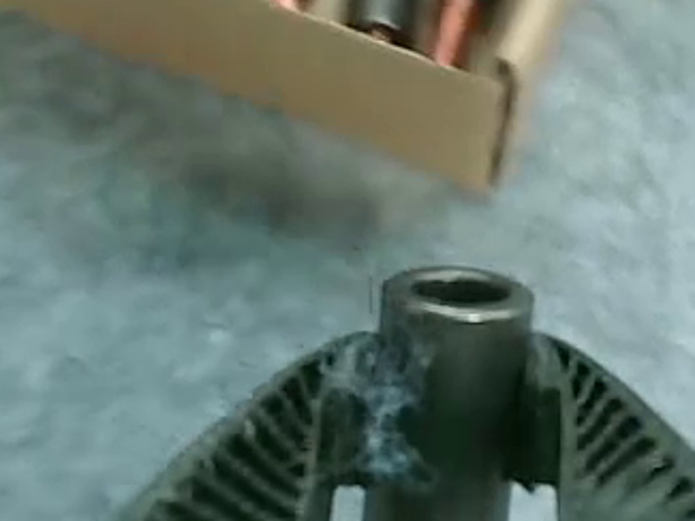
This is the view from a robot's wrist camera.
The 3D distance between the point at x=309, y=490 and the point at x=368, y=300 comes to 12 cm.
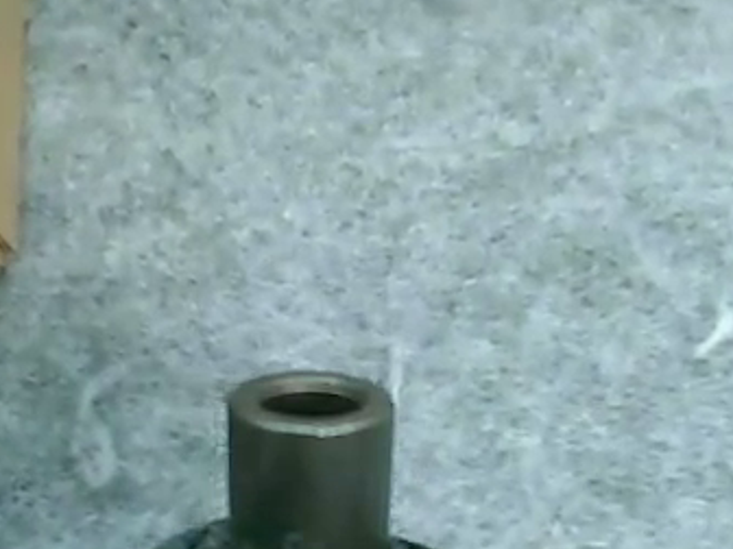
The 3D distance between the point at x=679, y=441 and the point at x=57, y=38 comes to 14 cm.
